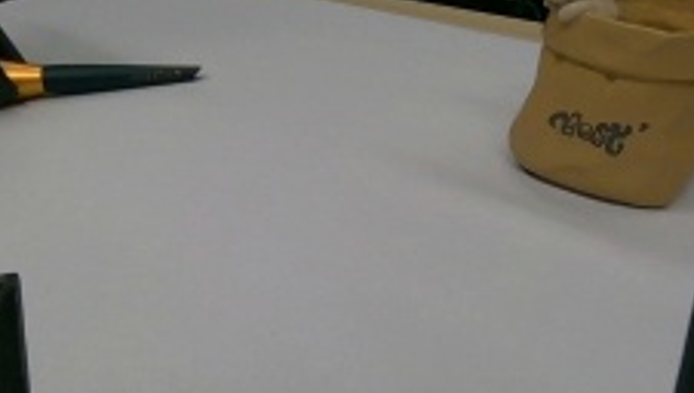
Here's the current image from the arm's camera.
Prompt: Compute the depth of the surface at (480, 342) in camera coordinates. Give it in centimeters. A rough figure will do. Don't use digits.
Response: Twenty-three centimetres

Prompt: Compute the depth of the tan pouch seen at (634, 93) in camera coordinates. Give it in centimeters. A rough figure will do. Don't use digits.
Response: Twenty-seven centimetres

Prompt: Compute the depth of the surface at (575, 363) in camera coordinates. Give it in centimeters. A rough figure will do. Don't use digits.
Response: Twenty-two centimetres

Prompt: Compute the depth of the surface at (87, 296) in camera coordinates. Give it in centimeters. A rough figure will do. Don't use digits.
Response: Twenty-five centimetres

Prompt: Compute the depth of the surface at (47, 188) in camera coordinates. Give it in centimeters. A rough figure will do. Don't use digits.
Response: Thirty-two centimetres

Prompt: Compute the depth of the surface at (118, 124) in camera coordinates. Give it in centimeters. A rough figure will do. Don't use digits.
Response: Thirty-eight centimetres

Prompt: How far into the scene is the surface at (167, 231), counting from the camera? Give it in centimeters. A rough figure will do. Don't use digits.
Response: Twenty-nine centimetres

